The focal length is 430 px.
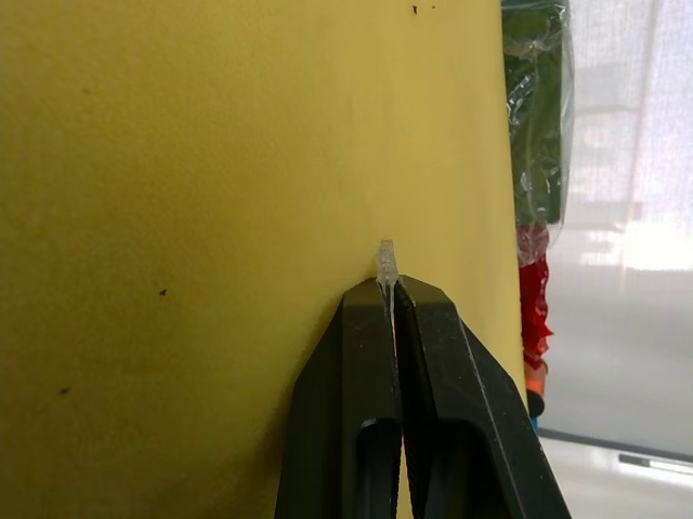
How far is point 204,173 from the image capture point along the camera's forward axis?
64 millimetres

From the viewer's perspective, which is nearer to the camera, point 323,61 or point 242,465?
point 242,465

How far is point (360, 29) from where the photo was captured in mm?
105

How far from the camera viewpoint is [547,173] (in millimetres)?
394

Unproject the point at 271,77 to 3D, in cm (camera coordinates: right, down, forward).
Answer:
(-1.3, -3.1, 7.6)

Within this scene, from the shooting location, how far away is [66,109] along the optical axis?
0.048m

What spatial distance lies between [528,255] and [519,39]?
231mm

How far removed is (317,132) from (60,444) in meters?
0.068

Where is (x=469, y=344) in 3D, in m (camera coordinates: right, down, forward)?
(0.021, 0.016, 0.072)

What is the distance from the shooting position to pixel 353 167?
0.101 meters

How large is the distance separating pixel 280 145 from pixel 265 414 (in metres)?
0.048

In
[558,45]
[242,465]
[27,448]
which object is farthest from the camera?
[558,45]

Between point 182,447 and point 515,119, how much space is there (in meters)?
0.389

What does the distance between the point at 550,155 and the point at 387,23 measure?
312 millimetres

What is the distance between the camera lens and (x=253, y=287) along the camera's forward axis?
0.234 ft

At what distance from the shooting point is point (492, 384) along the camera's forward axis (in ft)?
0.213

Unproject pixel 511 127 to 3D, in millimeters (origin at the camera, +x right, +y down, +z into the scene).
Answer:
(149, -113, 382)

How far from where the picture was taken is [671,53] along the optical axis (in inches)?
28.38

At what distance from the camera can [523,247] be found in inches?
18.37

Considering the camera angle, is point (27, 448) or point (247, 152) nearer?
point (27, 448)

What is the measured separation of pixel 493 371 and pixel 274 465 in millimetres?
41

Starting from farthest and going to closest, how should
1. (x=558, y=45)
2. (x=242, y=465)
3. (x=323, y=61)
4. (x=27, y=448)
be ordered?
(x=558, y=45), (x=323, y=61), (x=242, y=465), (x=27, y=448)
